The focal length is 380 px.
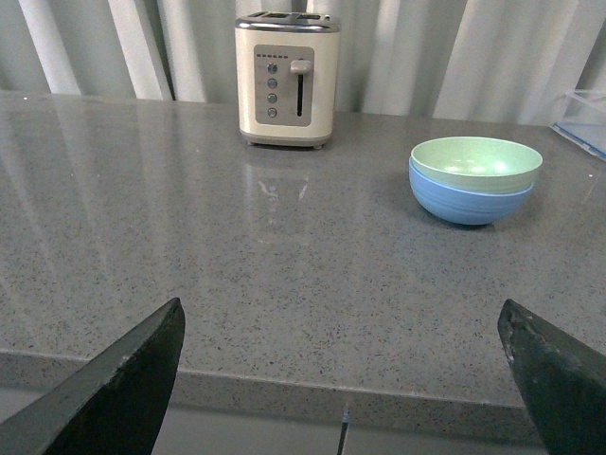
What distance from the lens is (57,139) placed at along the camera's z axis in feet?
2.059

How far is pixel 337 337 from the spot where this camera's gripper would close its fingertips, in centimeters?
19.1

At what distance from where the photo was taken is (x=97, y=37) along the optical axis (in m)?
0.789

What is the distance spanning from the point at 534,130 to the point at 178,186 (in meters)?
0.703

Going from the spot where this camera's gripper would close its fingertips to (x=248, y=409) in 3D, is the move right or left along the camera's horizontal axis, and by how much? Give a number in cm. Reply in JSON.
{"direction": "left", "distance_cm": 4.7}

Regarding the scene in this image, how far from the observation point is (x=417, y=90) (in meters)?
0.781

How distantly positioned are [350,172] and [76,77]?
69.4 cm

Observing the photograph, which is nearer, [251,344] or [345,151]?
[251,344]

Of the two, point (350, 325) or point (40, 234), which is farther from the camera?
point (40, 234)

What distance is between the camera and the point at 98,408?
6.4 centimetres

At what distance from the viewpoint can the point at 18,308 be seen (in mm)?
297

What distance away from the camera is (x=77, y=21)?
0.772 metres

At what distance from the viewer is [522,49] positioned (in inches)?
28.33

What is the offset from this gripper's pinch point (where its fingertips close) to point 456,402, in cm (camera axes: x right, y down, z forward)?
(9.1, 8.8, 14.1)

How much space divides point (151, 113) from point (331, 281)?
0.623m

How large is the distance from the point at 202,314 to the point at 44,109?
734mm

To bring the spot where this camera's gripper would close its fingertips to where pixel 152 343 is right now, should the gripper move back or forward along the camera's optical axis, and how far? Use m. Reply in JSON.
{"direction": "back", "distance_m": 0.021}

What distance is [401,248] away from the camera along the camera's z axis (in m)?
0.383

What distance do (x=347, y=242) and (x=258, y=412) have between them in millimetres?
188

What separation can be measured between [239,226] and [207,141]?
0.935 feet

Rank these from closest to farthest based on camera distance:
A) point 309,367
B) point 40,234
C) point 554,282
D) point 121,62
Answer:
point 309,367 < point 554,282 < point 40,234 < point 121,62

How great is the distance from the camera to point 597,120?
2.382 feet

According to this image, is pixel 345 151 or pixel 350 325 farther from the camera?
pixel 345 151

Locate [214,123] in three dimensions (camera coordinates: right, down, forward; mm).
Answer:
(-170, -211, 726)

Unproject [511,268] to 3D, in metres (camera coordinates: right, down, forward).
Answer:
(0.202, 0.034, 0.362)

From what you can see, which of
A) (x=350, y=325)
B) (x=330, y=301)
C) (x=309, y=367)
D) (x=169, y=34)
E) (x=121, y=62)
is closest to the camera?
(x=309, y=367)

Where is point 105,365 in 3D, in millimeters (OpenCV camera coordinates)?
(-38, 25, 72)
